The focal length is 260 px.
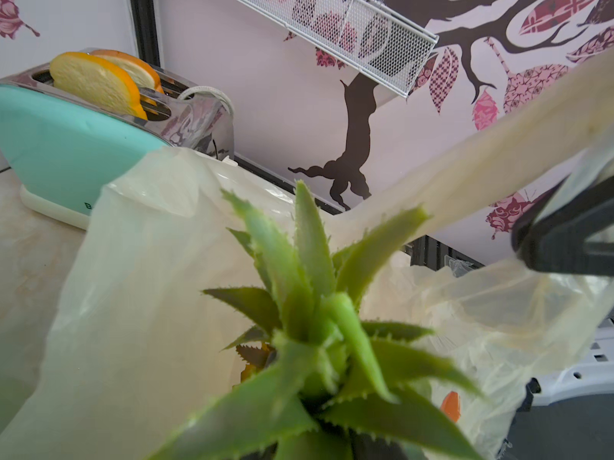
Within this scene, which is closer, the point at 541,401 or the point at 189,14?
the point at 541,401

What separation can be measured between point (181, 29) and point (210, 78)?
0.320ft

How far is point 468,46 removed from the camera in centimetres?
37.4

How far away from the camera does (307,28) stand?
0.432 meters

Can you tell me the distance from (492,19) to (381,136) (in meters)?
0.219

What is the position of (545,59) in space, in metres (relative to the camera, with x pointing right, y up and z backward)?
(0.339, 0.228, -0.353)

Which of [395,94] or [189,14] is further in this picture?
[189,14]

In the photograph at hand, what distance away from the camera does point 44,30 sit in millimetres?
409

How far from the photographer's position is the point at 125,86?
0.964ft

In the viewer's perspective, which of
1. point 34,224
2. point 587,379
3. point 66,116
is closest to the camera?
point 587,379

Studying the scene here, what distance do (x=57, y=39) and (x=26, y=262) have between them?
0.356 metres

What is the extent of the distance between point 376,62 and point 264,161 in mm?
333

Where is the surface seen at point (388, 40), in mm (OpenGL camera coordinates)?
(132, 287, -401)

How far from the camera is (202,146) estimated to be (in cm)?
33.8

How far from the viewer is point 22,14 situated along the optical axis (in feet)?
1.247

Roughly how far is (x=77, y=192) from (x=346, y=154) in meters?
0.461

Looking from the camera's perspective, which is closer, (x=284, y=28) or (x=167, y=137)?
(x=167, y=137)

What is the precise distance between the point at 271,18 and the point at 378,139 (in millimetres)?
281

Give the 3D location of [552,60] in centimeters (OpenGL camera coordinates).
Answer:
(34.8, 22.6, -35.1)

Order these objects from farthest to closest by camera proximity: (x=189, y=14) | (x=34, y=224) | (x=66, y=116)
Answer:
1. (x=189, y=14)
2. (x=34, y=224)
3. (x=66, y=116)

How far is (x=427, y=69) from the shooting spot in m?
0.410

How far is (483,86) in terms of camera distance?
0.397 metres

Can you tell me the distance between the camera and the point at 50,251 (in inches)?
14.41
